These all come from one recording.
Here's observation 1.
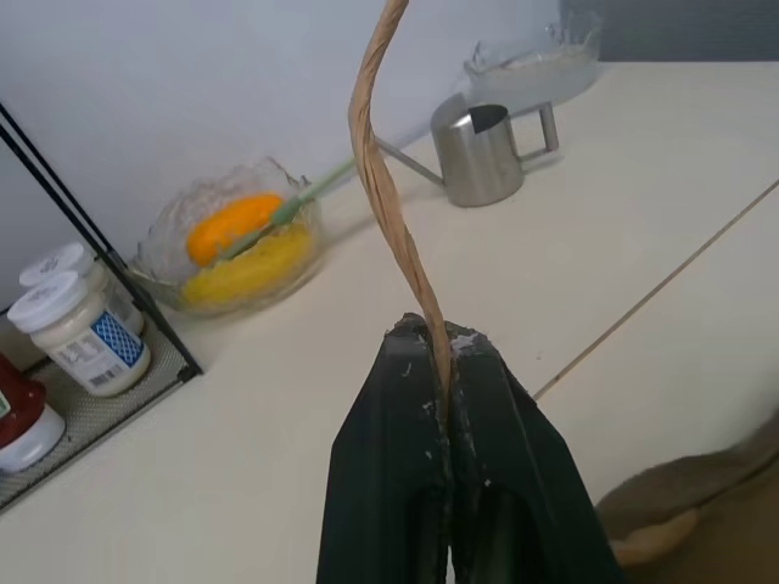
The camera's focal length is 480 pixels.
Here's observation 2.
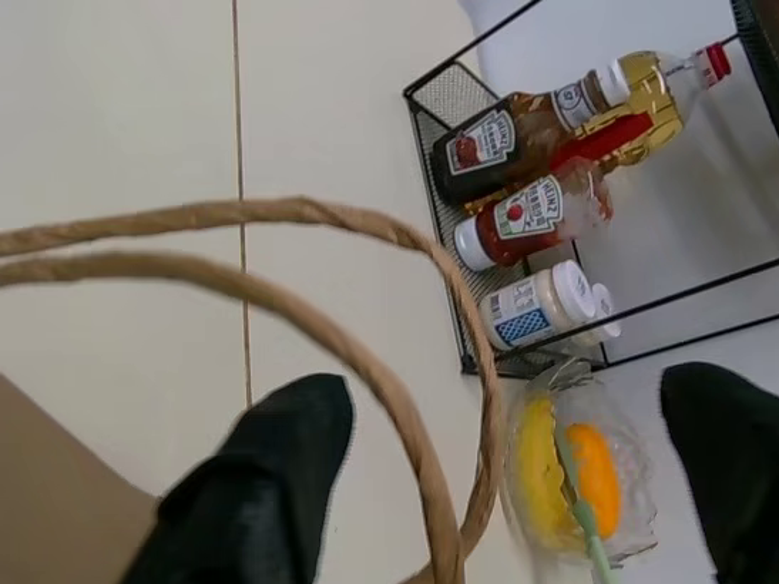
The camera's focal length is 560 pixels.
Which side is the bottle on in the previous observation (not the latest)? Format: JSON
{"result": "left"}
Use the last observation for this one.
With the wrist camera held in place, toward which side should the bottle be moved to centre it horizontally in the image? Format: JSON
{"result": "left"}
